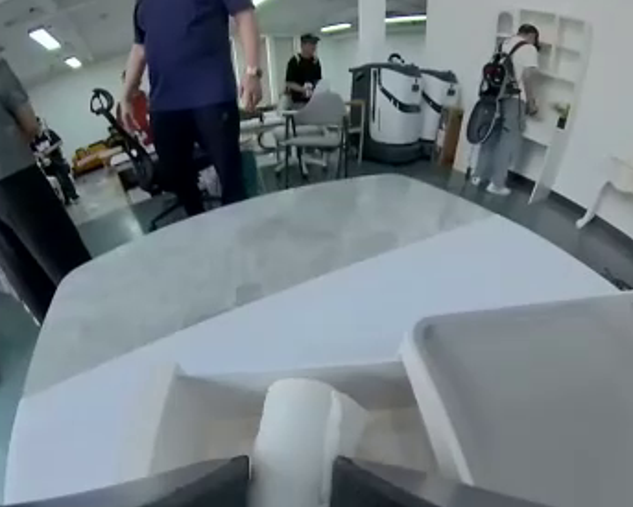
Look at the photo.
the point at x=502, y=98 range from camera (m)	2.46
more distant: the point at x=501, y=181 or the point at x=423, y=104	point at x=423, y=104
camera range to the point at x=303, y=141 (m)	2.37
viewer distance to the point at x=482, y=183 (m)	2.85
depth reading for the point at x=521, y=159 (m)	3.02
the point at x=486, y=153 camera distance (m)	2.70
